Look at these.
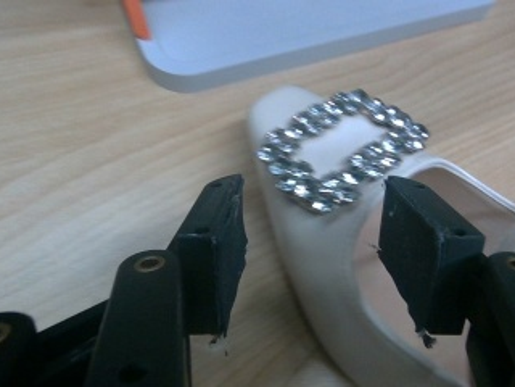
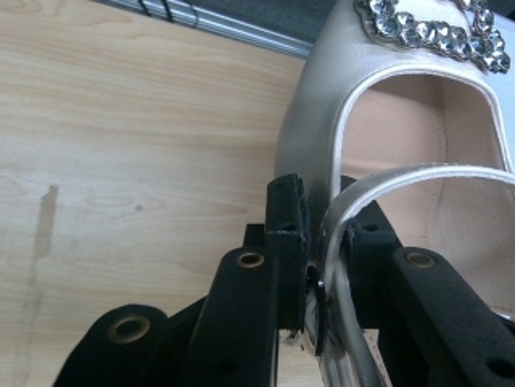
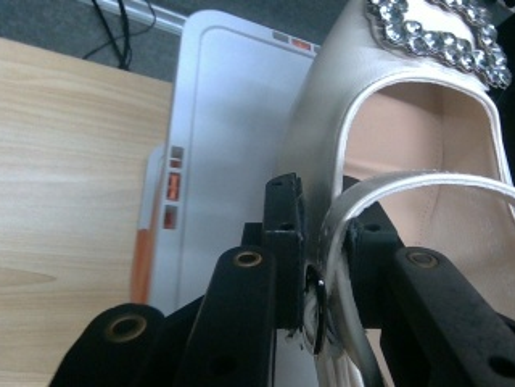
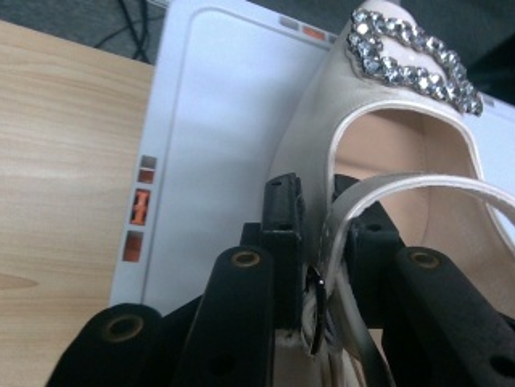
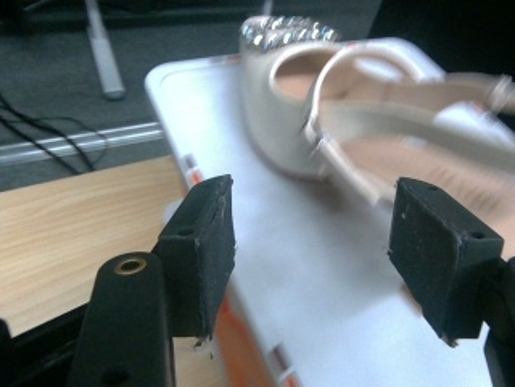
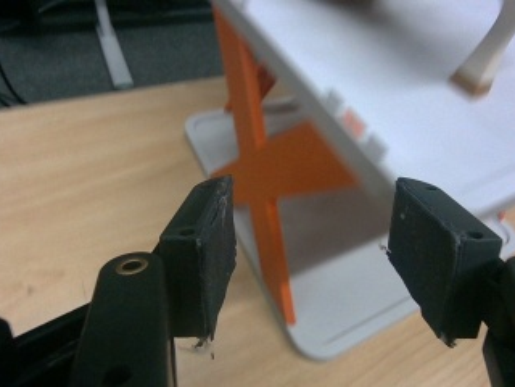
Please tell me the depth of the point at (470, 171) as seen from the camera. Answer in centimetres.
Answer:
12.9 centimetres
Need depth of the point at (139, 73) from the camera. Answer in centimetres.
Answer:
146.6 centimetres
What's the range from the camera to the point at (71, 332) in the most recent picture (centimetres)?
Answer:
6.9 centimetres
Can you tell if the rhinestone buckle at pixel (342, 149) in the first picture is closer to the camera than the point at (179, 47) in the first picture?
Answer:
yes
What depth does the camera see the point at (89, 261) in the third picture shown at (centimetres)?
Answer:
28.1 centimetres
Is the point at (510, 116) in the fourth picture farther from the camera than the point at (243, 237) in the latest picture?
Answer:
no
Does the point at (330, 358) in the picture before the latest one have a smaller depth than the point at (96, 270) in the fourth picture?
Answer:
yes
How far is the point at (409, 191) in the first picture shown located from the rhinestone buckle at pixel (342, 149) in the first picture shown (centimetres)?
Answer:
4.3 centimetres
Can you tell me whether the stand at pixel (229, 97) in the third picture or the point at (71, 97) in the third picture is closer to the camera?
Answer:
the stand at pixel (229, 97) in the third picture
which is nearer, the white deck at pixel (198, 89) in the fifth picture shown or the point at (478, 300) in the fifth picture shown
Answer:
the point at (478, 300) in the fifth picture shown
